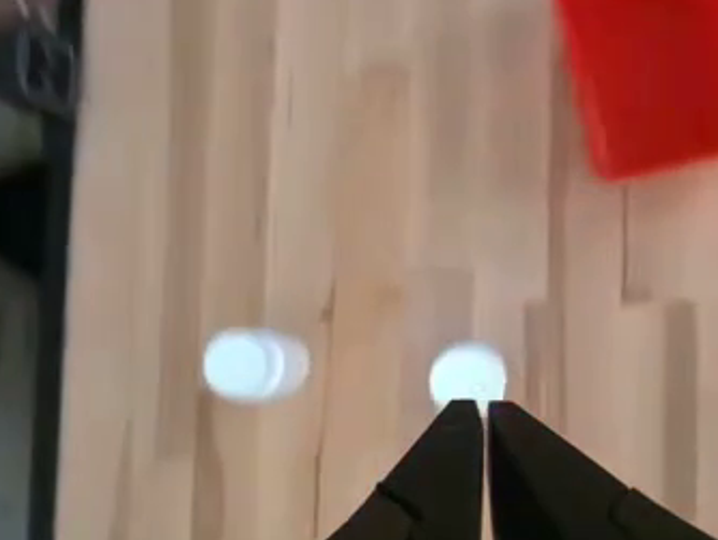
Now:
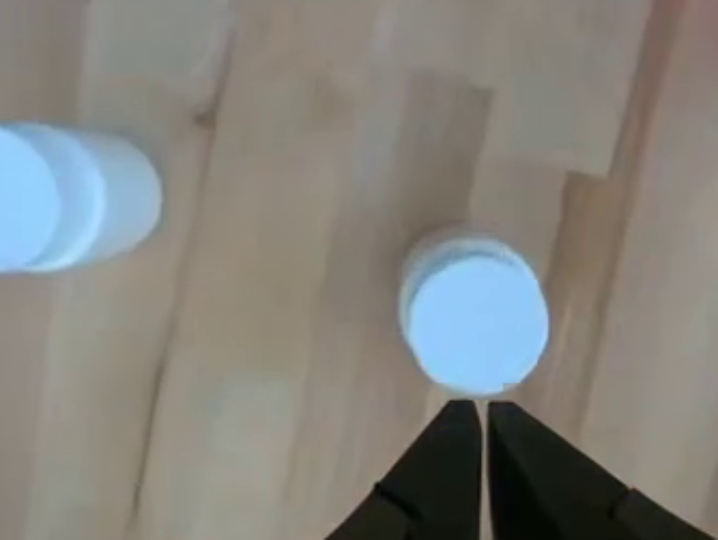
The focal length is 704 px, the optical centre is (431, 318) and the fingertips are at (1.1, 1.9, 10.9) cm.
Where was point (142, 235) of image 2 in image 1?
[302, 380]
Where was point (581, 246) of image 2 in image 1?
[541, 343]
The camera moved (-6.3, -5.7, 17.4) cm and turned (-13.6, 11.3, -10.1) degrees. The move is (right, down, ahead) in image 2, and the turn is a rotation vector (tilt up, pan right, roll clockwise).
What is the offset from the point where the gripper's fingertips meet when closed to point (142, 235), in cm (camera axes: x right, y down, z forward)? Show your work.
Same point in image 1: (302, 380)
Lens distortion: small
Without the rotation = (302, 380) rotated by (13.6, -11.3, 10.1) degrees = (154, 173)
Disparity in y = 173 - 235 = -62 px
Pixels from centre = 173 - 318 = -145 px
Depth = (focal length × move down - pixels from centre × move ahead) / disparity = (704 × (-5.7) - (-145) × 17.4) / (-62) = (-4012.8 - (-2523)) / (-62) = -1489.8 / (-62) = 24.0 cm
Right of the camera = (x - centre x) × depth / focal length = (142 - 431) × 24.0 / 704 = -9.9 cm
Down from the camera = (y - centre y) × depth / focal length = (235 - 318) × 24.0 / 704 = -2.8 cm
Offset = (right, down, depth) - fingertips = (-9.9, -2.8, 24.0) - (1.1, 1.9, 10.9) = (-11.0, -4.7, 13.1) cm
Between the fingers? no
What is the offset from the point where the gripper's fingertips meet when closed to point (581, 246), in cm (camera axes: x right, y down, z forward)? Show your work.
Same point in image 1: (541, 343)
Lens distortion: small
Without the rotation = (541, 343) rotated by (13.6, -11.3, 10.1) degrees = (411, 182)
Disparity in x = 411 - 581 = -170 px
Pixels from centre = 411 - 431 = -20 px
Depth = (focal length × move right - pixels from centre × move ahead) / disparity = (704 × (-6.3) - (-20) × 17.4) / (-170) = (-4435.2 - (-348)) / (-170) = -4087.2 / (-170) = 24.0 cm
Right of the camera = (x - centre x) × depth / focal length = (581 - 431) × 24.0 / 704 = 5.1 cm
Down from the camera = (y - centre y) × depth / focal length = (246 - 318) × 24.0 / 704 = -2.5 cm
Offset = (right, down, depth) - fingertips = (5.1, -2.5, 24.0) - (1.1, 1.9, 10.9) = (4.0, -4.4, 13.1) cm
Between the fingers? no
